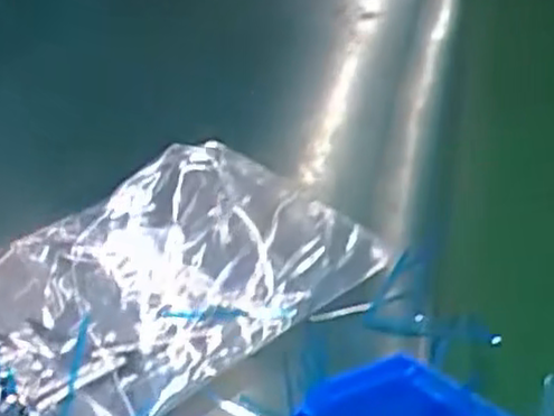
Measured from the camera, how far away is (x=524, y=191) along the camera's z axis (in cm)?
119.8

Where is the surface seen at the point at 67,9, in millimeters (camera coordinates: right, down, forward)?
(-257, -243, 975)

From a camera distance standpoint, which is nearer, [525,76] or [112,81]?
[112,81]

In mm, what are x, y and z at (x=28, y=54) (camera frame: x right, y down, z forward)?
(-324, -201, 1027)

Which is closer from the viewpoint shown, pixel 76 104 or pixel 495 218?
pixel 76 104

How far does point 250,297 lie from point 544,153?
2.961 ft

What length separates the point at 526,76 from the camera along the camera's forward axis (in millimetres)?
1156

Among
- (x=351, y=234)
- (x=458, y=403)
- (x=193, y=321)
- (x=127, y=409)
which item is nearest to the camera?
(x=458, y=403)

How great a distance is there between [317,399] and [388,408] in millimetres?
29

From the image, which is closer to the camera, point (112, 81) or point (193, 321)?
point (193, 321)

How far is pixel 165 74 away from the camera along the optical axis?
100.7 centimetres

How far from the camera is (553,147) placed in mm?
1191

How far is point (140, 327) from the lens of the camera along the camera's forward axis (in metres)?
0.356

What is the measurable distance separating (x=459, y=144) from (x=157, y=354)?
0.942 metres

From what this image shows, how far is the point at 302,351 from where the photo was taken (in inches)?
14.04

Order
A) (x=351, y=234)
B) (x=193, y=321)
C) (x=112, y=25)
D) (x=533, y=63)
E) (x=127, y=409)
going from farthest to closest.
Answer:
(x=533, y=63), (x=112, y=25), (x=351, y=234), (x=193, y=321), (x=127, y=409)

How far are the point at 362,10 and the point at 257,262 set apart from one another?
1.182ft

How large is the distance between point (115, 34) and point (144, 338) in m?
0.696

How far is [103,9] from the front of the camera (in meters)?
0.952

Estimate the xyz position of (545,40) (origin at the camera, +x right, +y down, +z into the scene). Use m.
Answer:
(0.347, -0.215, 1.133)

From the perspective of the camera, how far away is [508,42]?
1.135m

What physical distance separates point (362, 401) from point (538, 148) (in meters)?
0.968

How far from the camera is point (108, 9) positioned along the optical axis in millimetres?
950
